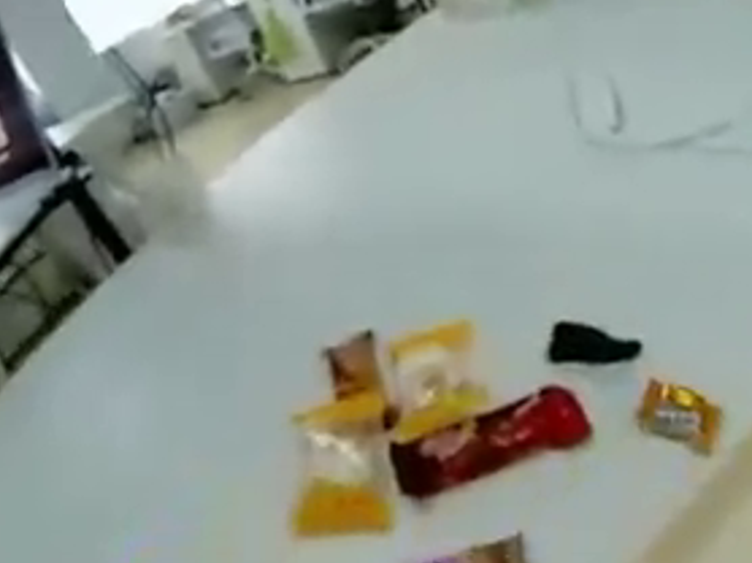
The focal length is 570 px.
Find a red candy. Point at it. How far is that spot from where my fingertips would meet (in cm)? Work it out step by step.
Where the fingertips would meet: at (382, 557), depth ~ 12.8 cm
Red candy: at (536, 423), depth ~ 25.2 cm
Ahead = object depth - fingertip depth = 25.2 - 12.8 = 12.4 cm
Right of the fingertips ~ 8.2 cm
Down from the fingertips ~ -0.9 cm
Straight-line distance = sqrt(ahead**2 + right**2 + down**2) = sqrt(12.4**2 + 8.2**2 + (-0.9)**2) = 14.9 cm
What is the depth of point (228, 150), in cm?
335.4
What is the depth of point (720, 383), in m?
0.23
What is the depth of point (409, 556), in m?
0.24
